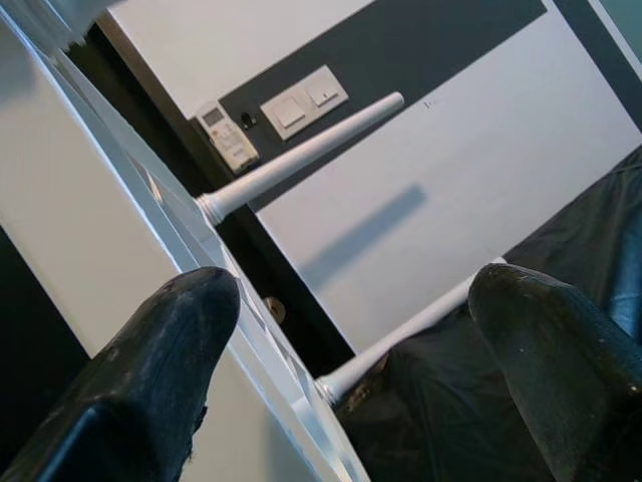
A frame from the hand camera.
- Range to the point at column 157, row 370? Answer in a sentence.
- The distance between the camera and the point at column 157, row 370 comes out to 6.4 cm.
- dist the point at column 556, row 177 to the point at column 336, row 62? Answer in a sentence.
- Taking depth into account, the point at column 556, row 177 and the point at column 336, row 62 are 51.8 cm apart.
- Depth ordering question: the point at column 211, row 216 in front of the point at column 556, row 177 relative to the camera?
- yes
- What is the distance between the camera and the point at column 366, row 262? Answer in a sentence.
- The distance between the camera and the point at column 366, row 262 comes out to 82.3 cm.
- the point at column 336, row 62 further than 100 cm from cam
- no
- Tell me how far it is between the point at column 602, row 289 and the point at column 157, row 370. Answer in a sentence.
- The distance separating the point at column 602, row 289 and the point at column 157, row 370 is roughly 51.6 cm.
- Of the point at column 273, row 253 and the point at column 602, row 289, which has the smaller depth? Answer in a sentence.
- Checking the point at column 273, row 253 against the point at column 602, row 289, the one with less depth is the point at column 602, row 289.
